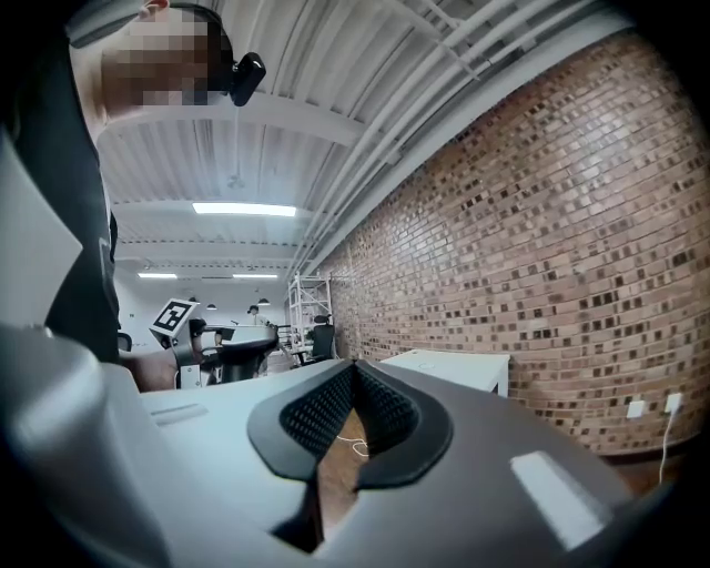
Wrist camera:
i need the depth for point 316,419 about 7.0 cm
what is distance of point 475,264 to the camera about 98.5 cm
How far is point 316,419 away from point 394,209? about 184.8 cm
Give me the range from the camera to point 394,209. about 167.3 cm
